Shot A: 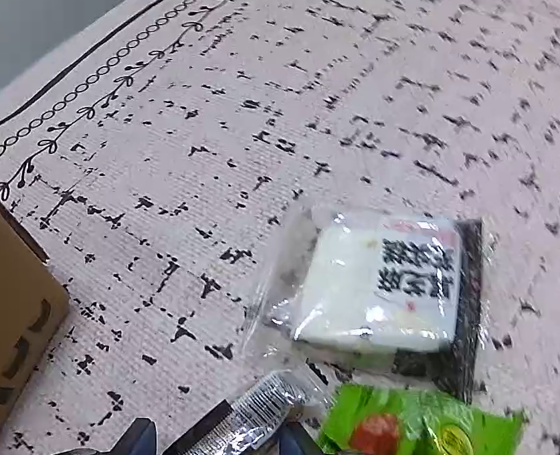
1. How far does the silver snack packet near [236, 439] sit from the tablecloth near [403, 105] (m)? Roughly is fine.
0.18 m
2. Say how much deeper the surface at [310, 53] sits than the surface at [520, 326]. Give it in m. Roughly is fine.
0.13 m
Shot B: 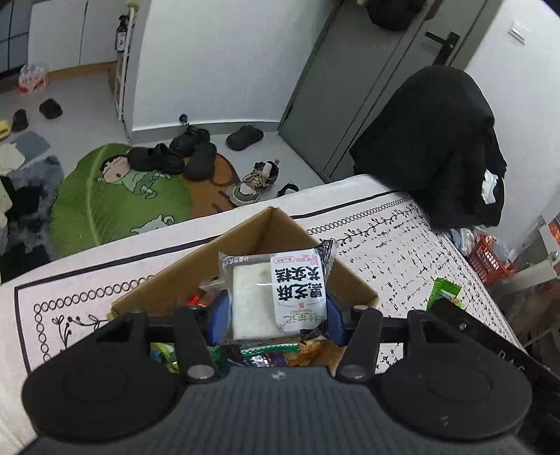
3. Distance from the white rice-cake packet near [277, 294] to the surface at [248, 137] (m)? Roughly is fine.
1.28 m
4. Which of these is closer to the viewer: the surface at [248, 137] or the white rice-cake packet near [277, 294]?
The white rice-cake packet near [277, 294]
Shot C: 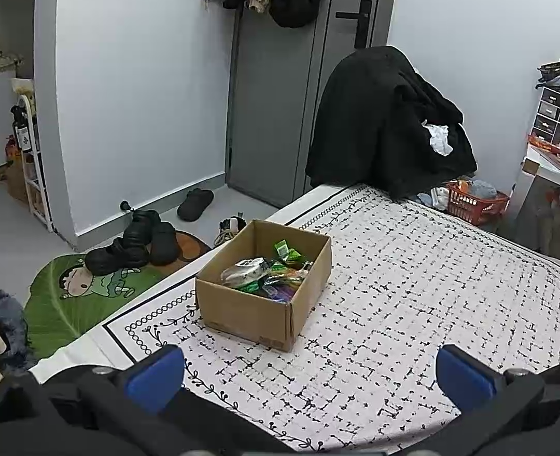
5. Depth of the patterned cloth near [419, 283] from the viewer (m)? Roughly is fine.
0.68 m
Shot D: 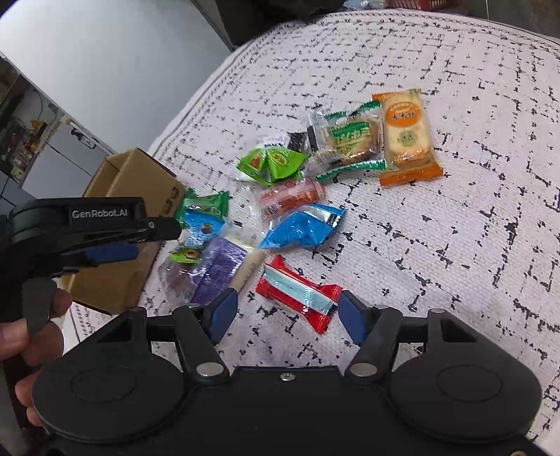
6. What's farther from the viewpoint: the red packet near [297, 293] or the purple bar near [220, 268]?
The purple bar
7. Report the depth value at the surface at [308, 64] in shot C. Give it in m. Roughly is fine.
1.51 m
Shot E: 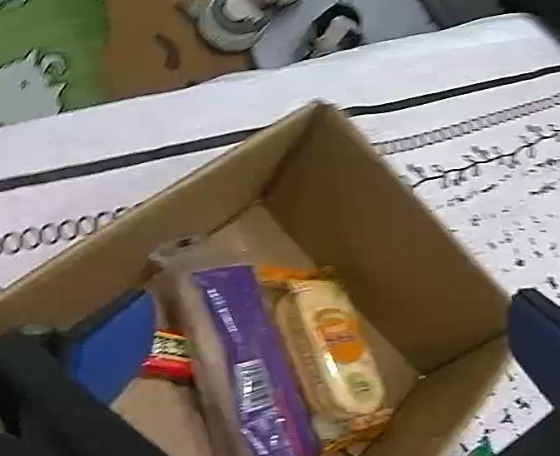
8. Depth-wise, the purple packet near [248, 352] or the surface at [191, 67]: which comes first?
The purple packet near [248, 352]
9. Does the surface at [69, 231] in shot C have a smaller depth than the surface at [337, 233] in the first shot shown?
No
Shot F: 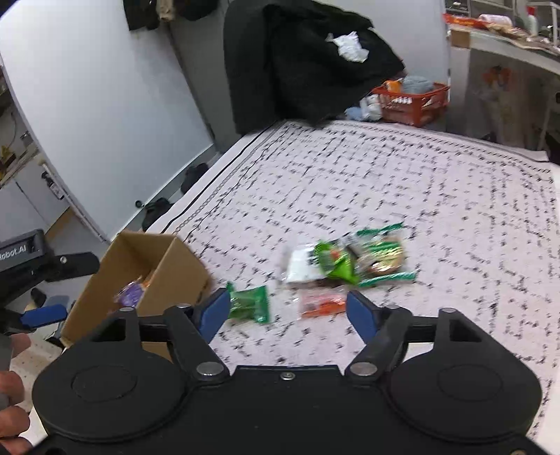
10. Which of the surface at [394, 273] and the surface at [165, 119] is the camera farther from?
The surface at [165, 119]
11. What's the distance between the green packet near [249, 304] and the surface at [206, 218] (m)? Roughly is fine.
0.22 m
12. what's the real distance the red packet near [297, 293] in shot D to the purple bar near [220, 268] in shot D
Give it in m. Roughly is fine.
0.07 m
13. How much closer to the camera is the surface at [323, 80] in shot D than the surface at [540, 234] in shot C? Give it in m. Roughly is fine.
0.76 m
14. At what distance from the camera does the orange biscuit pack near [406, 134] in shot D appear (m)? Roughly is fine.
0.17 m
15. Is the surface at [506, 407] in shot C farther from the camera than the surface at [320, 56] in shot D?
No
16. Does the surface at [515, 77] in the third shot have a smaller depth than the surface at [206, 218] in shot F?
No
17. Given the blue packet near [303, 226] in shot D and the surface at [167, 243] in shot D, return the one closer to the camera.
The blue packet near [303, 226] in shot D
